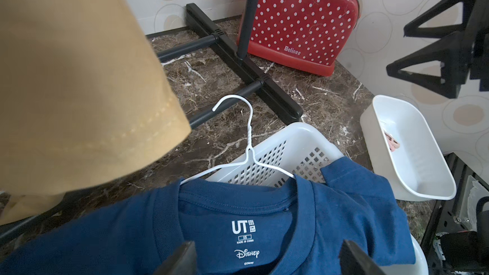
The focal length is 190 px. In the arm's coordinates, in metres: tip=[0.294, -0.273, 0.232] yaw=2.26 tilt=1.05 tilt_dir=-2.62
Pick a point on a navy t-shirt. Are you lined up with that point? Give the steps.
Navy t-shirt: at (117, 239)
Spot straight below the gripper: (240, 260)
Offset right in the picture ~ -0.100 m
Offset up in the picture ~ 0.014 m
Picture right, in the arm's axes = (cos(yaw), sin(yaw)) = (cos(2.26), sin(2.26)) = (-0.636, 0.772)
Picture up, in the arm's axes = (-sin(yaw), cos(yaw)) = (-0.772, -0.636)
Move = offset right * picture right + offset up * picture up = -0.100 * (-0.636, 0.772) + 0.014 * (-0.772, -0.636) = (0.053, -0.086) m
New position = tip + move = (0.294, -0.273) + (0.053, -0.086) = (0.347, -0.359) m
Distance to move = sqrt(0.053**2 + (-0.086)**2) = 0.101 m
Lined up (within 0.02 m)? 0.101 >= 0.02, so no
